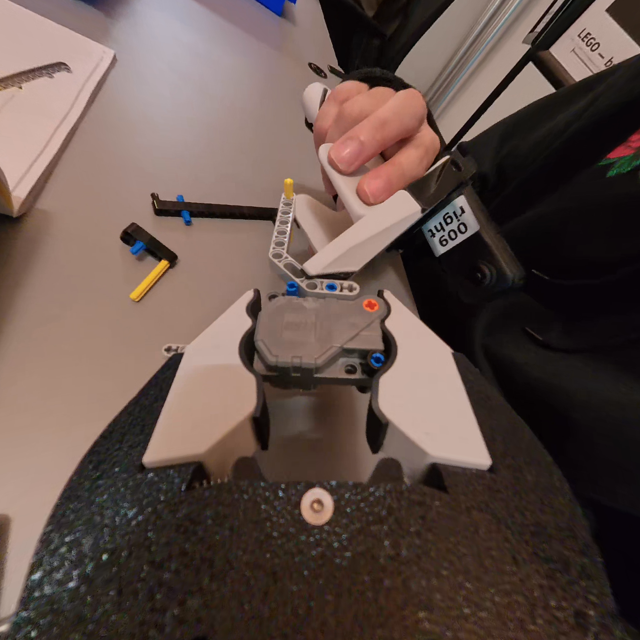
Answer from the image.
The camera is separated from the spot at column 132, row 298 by fifteen centimetres.
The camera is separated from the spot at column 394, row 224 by twelve centimetres.
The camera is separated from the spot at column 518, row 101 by two hundred twenty centimetres.
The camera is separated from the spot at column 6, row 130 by sixteen centimetres.
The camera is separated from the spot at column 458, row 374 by eight centimetres.
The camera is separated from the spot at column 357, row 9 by sixty-eight centimetres.
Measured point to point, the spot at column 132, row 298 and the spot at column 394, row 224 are fifteen centimetres apart.
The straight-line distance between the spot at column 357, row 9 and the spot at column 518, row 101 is two hundred thirty-six centimetres.
